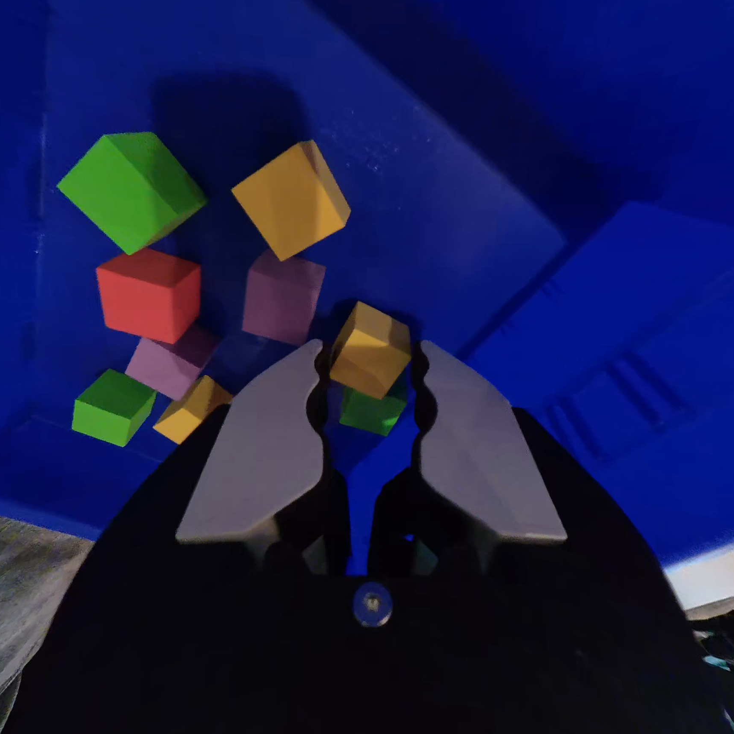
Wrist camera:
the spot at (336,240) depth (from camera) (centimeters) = 14
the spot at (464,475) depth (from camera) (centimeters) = 7
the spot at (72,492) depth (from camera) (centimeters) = 20
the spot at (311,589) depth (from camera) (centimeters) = 5
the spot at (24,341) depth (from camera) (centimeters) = 17
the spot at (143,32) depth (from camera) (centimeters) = 10
